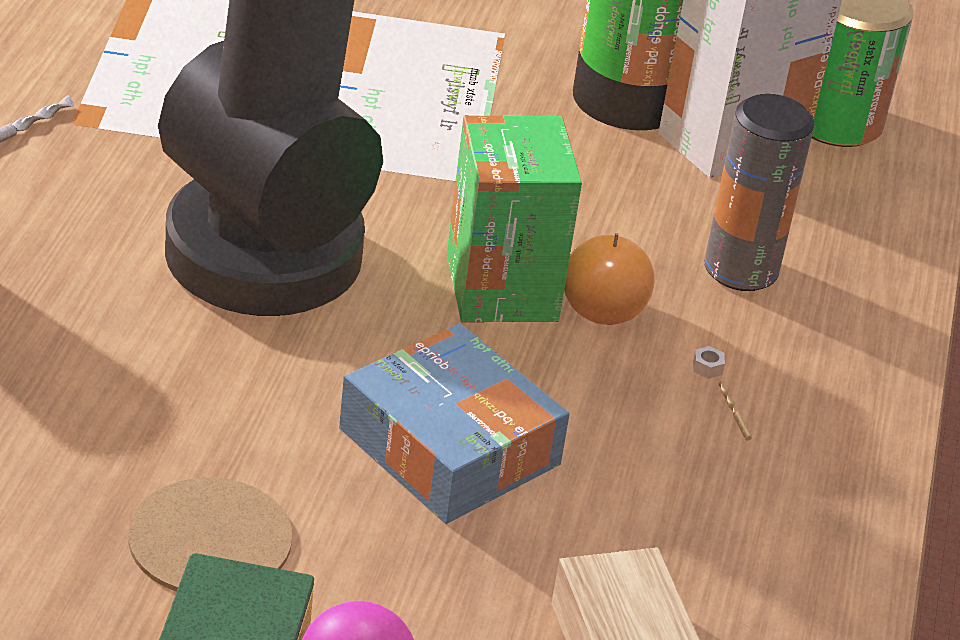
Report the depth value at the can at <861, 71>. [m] 1.70
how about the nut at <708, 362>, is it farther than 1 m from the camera yes
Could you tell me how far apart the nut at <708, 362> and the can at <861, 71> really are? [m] 0.31
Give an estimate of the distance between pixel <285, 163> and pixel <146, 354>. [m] 0.15
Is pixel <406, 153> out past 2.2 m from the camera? no
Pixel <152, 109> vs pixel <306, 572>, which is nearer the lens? pixel <306, 572>
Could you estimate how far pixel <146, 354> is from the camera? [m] 1.47
